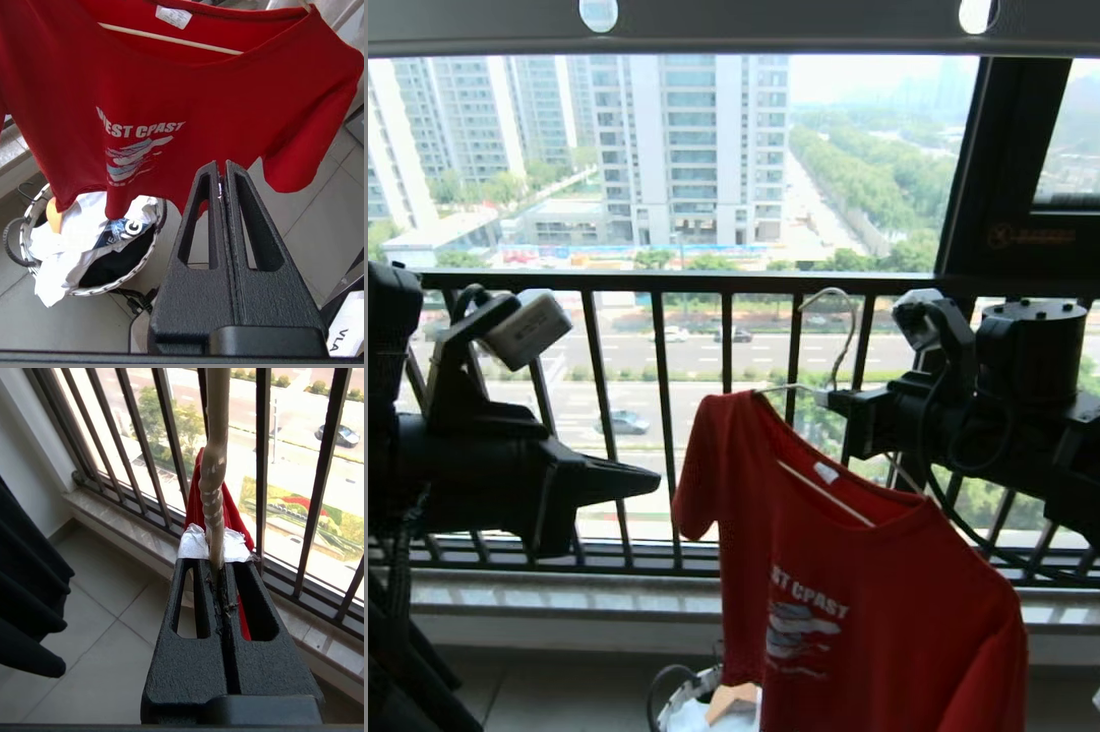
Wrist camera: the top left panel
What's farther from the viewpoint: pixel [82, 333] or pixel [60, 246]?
pixel [82, 333]
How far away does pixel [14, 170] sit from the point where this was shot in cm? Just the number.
109.5
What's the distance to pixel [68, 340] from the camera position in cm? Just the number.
113.4
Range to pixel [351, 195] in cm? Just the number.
168.9
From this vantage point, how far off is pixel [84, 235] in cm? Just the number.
92.4
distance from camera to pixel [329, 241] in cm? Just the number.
156.2
